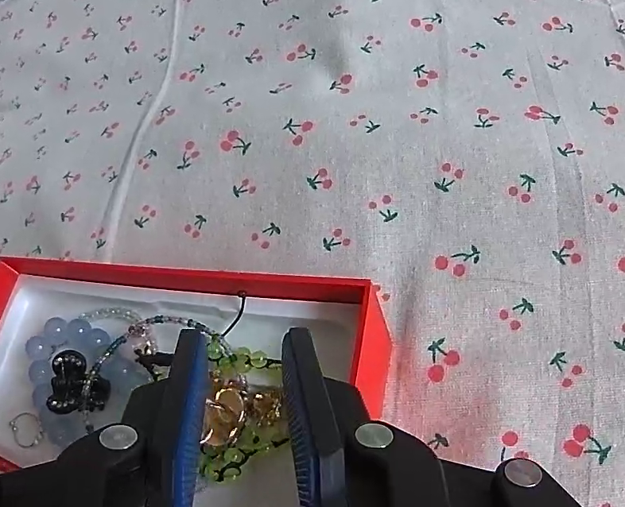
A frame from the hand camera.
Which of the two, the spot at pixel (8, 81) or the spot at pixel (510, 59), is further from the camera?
The spot at pixel (8, 81)
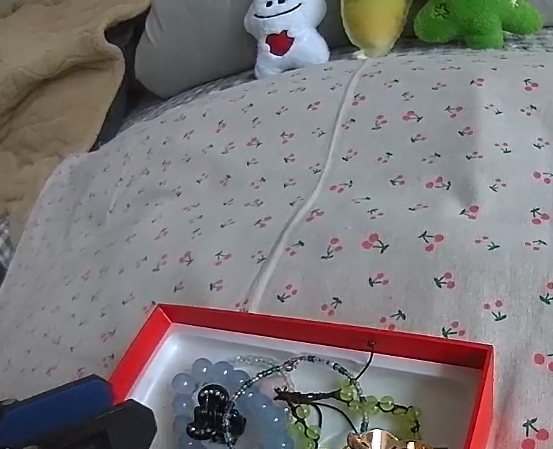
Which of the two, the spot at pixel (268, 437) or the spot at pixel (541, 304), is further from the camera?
The spot at pixel (541, 304)
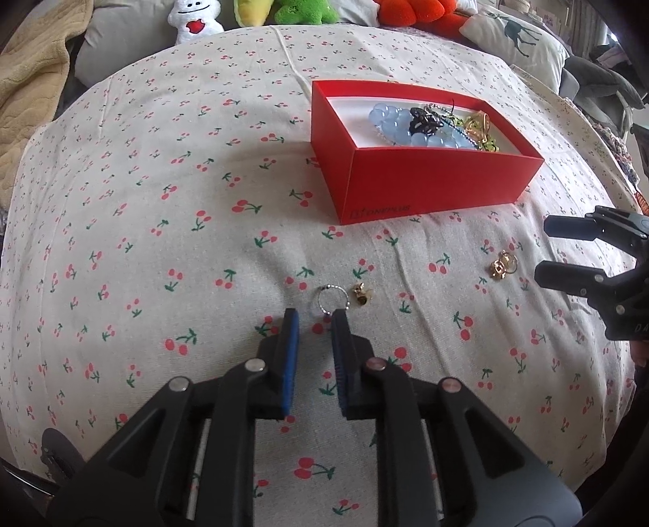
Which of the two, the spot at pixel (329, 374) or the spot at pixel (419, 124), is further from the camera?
The spot at pixel (419, 124)
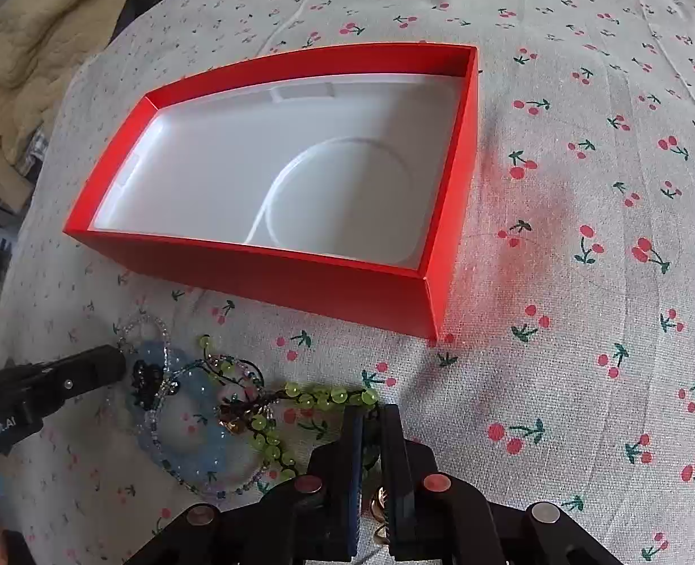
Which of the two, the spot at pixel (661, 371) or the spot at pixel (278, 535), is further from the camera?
The spot at pixel (661, 371)
